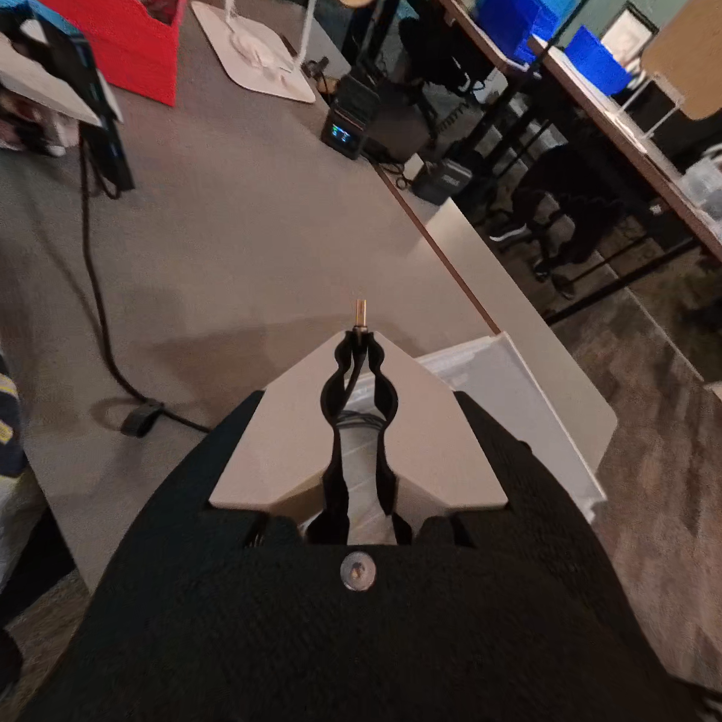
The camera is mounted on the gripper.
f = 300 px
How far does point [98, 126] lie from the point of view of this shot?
23.5 cm
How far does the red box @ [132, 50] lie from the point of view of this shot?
36.2 cm
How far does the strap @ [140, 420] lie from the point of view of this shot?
24.1 cm
